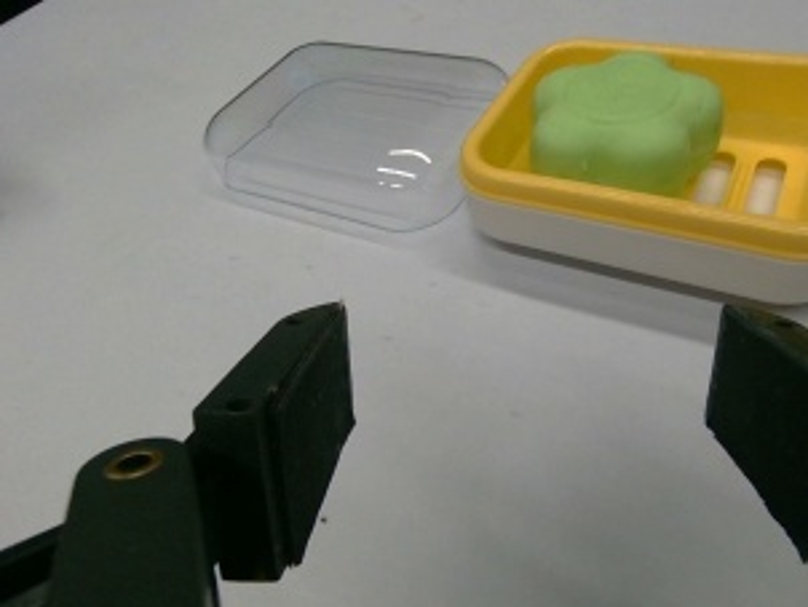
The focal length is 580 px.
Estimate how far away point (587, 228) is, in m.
0.183
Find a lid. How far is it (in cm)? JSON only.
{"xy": [333, 140], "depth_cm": 28.4}
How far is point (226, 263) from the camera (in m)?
0.242
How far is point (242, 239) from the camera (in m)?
0.249
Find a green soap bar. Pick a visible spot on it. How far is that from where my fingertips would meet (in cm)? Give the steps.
Where the fingertips would meet: pixel (526, 354), depth ≈ 11.2 cm
Green soap bar: pixel (630, 113), depth ≈ 18.1 cm
Forward = object depth − fingertip depth = 18.1 − 11.2 = 6.9 cm
Right of the fingertips ≈ 3.8 cm
Down from the fingertips ≈ -7.1 cm
Distance = √(forward² + right² + down²) = √(6.9² + 3.8² + (-7.1)²) = 10.6 cm
